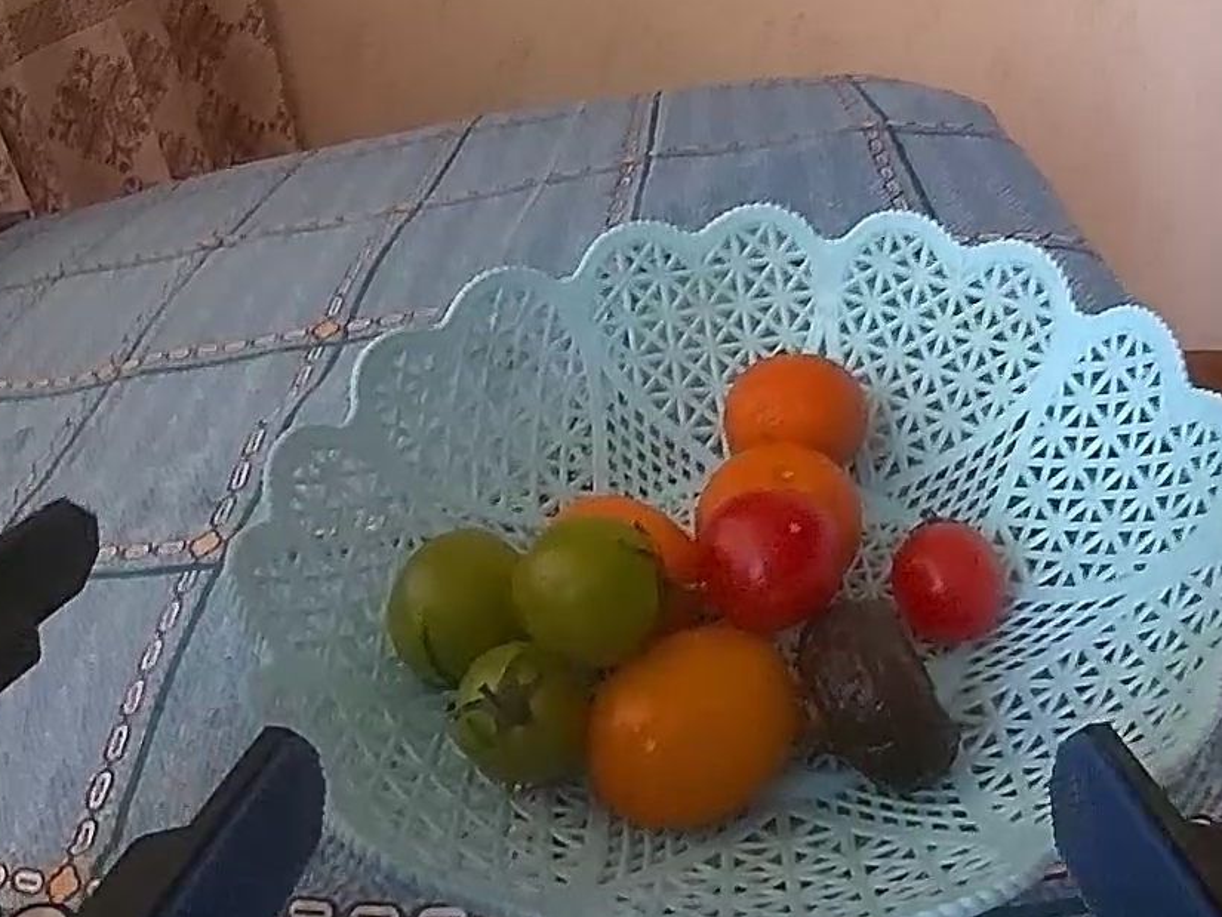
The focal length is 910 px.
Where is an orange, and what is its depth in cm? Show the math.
Pixel: (692, 725)
Edge pixels: (601, 797), (783, 663)
Size in pixels = sqrt((783 - 601)^2 + (797 - 663)^2) = 226 px
Actual size: about 4.3 cm
Depth = focal length * actual size / size in pixels = 910 * 4.3 / 226 = 17.3 cm
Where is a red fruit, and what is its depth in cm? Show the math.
Pixel: (948, 584)
Edge pixels: (928, 524), (967, 640)
Size in pixels = sqrt((967 - 928)^2 + (640 - 524)^2) = 122 px
Actual size: about 2.7 cm
Depth = focal length * actual size / size in pixels = 910 * 2.7 / 122 = 20.1 cm
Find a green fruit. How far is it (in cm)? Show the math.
Pixel: (520, 717)
Edge pixels: (454, 704), (587, 723)
Size in pixels = sqrt((587 - 454)^2 + (723 - 704)^2) = 134 px
Actual size: about 2.5 cm
Depth = focal length * actual size / size in pixels = 910 * 2.5 / 134 = 17.0 cm
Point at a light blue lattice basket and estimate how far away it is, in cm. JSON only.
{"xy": [1022, 417], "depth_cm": 22.7}
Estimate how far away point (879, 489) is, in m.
0.245
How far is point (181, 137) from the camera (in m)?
1.041
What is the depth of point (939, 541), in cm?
19.7
